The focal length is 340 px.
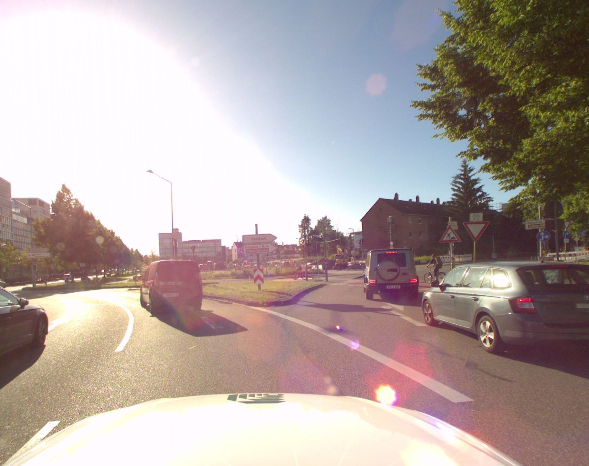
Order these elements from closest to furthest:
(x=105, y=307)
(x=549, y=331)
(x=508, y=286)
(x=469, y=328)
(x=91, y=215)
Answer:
(x=549, y=331)
(x=508, y=286)
(x=469, y=328)
(x=105, y=307)
(x=91, y=215)

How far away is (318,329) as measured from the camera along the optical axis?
761cm

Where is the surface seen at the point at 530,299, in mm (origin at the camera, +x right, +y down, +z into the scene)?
(3283, 956, 5290)

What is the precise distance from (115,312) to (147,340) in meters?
5.20

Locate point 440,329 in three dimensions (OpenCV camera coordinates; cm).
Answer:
(301, 202, 753)

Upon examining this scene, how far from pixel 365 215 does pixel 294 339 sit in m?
69.8

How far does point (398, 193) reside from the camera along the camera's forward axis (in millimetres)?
75130

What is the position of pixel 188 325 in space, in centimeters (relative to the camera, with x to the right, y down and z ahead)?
(-266, 228, 820)

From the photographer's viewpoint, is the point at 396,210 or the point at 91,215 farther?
the point at 396,210

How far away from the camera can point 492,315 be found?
5.77m

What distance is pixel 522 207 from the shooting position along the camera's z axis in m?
12.3

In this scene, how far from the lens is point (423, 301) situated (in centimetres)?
852

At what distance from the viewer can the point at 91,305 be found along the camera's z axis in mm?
12322

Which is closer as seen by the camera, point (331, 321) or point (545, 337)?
point (545, 337)

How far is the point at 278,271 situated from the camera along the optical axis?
3851cm

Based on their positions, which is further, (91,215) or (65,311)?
(91,215)

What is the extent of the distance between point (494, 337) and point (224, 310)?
24.9ft

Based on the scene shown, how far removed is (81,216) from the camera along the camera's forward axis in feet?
155

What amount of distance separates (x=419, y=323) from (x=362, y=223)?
67.9 metres

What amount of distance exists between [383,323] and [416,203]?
243 ft

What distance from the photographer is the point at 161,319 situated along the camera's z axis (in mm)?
9254

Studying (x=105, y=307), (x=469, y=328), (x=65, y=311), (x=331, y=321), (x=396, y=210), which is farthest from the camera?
(x=396, y=210)

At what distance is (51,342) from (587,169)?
50.3 ft
